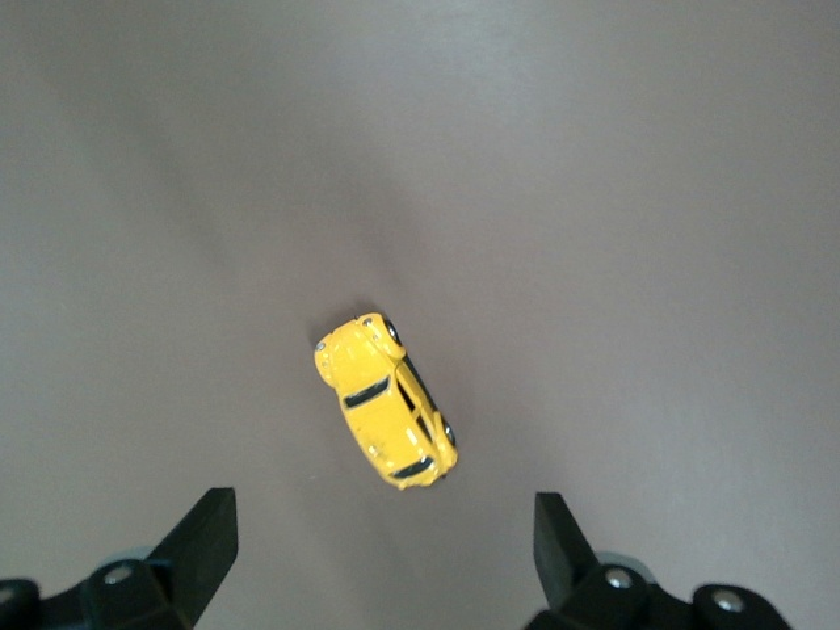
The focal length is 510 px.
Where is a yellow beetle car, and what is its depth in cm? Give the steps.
Pixel: (395, 420)
Opposite edges: (342, 325), (430, 483)
Span in pixels = √((430 - 342)² + (483 - 325)²) = 181 px
Real span ≈ 10.3 cm
Depth = focal length · real span / span in pixels = 510 · 10.3 / 181 = 29.0 cm
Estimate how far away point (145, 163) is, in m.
0.298
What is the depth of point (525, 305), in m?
0.287
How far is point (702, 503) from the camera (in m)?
0.294
